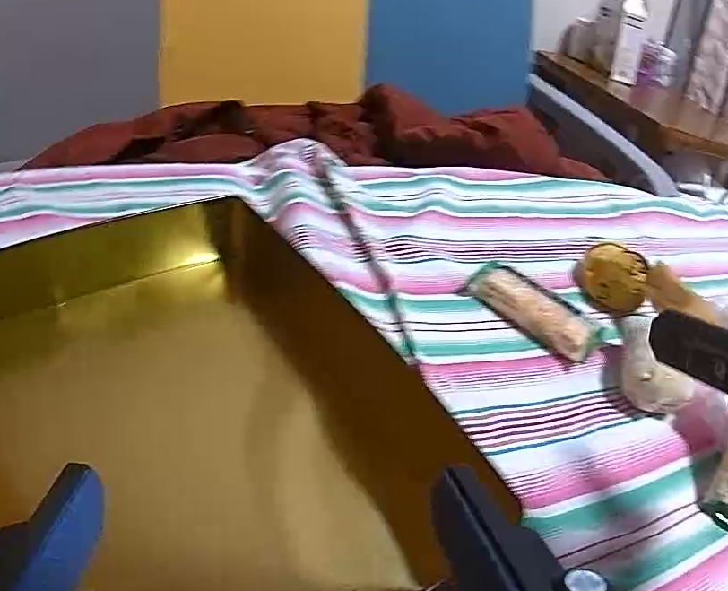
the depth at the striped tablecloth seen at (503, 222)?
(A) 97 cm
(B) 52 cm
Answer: B
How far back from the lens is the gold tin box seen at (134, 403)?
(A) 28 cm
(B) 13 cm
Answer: A
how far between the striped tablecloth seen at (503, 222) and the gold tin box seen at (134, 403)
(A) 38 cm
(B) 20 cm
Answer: A
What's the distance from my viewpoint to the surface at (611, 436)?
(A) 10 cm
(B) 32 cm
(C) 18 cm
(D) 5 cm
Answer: B
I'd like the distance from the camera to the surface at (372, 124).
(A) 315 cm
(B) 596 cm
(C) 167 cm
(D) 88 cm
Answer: D
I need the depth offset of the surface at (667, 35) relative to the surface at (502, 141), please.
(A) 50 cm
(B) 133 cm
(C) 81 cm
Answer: C
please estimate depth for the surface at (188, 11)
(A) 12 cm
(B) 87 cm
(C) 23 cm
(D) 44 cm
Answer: B
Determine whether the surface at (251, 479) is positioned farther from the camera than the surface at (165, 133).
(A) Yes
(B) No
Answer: B
